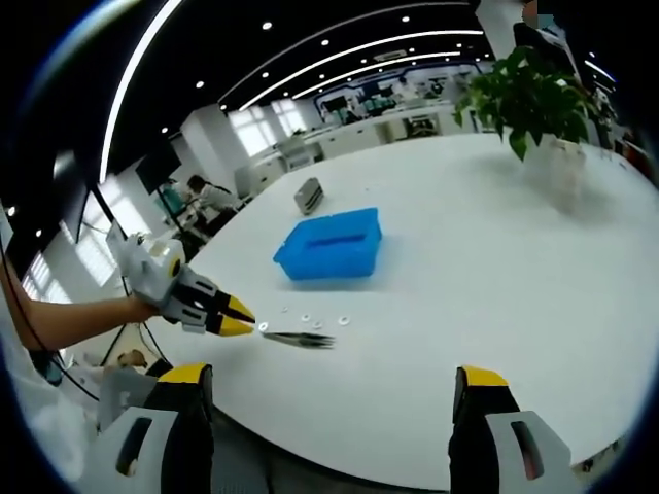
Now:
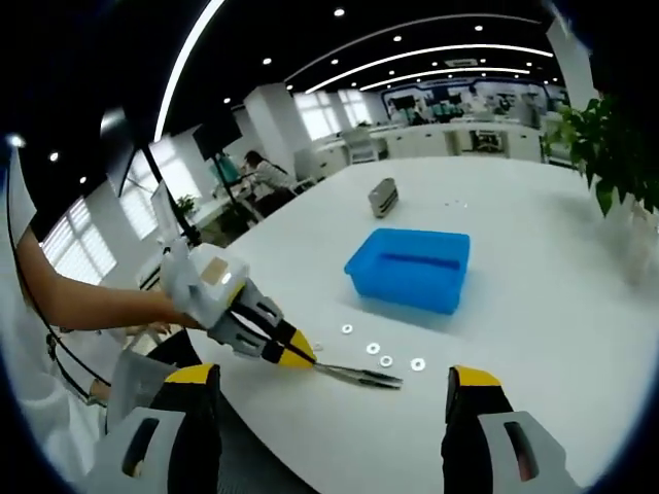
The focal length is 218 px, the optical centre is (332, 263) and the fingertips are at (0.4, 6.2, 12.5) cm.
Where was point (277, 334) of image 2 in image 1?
[215, 304]
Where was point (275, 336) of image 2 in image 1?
[214, 307]
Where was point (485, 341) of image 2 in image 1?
[404, 290]
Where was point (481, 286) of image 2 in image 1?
[398, 248]
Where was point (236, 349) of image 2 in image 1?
[184, 323]
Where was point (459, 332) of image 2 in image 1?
[379, 289]
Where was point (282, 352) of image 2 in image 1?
[222, 319]
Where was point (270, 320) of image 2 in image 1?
[207, 293]
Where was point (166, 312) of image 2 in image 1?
[125, 310]
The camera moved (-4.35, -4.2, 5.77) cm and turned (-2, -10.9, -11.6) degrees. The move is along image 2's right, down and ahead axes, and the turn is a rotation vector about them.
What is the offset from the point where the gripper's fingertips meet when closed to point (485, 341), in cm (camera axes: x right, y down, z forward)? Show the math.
Same point in image 1: (404, 290)
Lens distortion: too large to triangulate
Depth by eye ≈ 19.9 cm
Right of the camera ≈ 18.1 cm
Down from the camera ≈ 9.2 cm
Offset = (right, down, depth) - fingertips = (18.1, 9.2, 19.9) - (0.4, 6.2, 12.5) = (17.7, 3.0, 7.4) cm
Between the fingers? no
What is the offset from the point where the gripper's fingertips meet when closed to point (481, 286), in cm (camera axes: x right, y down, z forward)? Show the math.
Same point in image 1: (398, 248)
Lens distortion: too large to triangulate
Depth by eye ≈ 26.2 cm
Right of the camera ≈ 21.7 cm
Down from the camera ≈ 3.4 cm
Offset = (right, down, depth) - fingertips = (21.7, 3.4, 26.2) - (0.4, 6.2, 12.5) = (21.3, -2.8, 13.7) cm
Between the fingers? no
